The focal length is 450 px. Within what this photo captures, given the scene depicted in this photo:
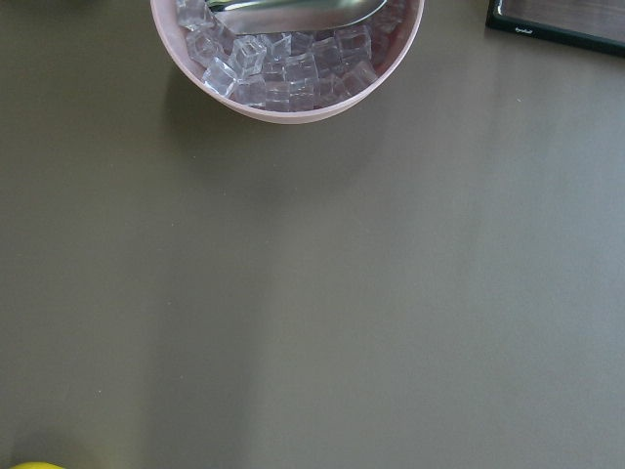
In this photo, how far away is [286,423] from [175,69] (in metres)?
0.336

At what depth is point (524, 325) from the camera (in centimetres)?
40.5

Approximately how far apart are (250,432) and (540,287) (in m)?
0.288

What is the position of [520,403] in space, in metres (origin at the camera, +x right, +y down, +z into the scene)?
(0.182, 0.150, 0.399)

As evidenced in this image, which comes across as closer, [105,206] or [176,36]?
[176,36]

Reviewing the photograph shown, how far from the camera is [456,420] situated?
15.60 inches

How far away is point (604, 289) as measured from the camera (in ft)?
1.342

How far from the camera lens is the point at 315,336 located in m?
0.401

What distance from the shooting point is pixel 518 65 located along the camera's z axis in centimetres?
42.6

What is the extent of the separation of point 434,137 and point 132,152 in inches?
10.93

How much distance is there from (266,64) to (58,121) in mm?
205

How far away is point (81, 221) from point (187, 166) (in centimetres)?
10.6

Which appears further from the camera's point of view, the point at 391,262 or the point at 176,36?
the point at 391,262

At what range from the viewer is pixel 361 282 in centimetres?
40.6

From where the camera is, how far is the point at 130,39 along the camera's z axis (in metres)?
0.421

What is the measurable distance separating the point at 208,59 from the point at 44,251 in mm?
225

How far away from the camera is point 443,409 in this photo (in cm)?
39.7

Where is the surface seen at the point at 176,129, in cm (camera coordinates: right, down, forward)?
(-12.6, -9.5, 41.5)

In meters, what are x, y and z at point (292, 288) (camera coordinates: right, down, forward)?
(-0.019, 0.050, 0.404)

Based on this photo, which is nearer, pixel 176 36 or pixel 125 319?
pixel 176 36

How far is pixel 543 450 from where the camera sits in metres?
0.395
